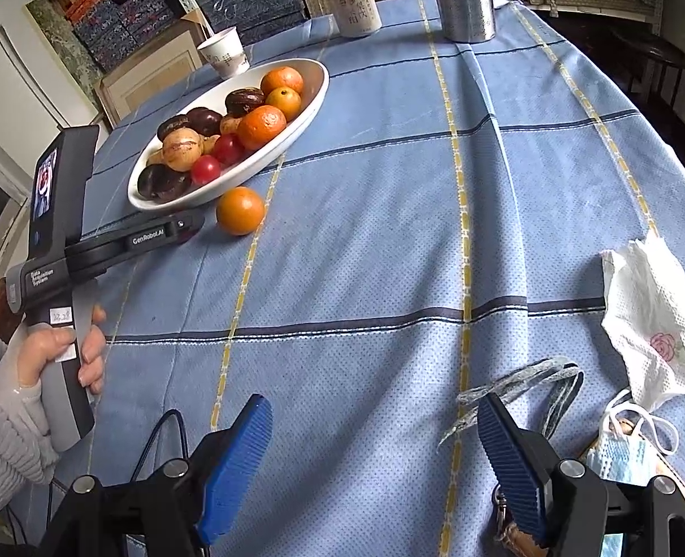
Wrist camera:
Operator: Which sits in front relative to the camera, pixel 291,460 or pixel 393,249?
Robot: Pixel 291,460 is closer.
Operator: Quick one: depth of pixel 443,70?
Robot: 32.1 cm.
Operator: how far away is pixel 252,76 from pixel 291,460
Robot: It's about 45.0 cm.
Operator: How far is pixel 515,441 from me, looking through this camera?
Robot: 7.8 cm or so.
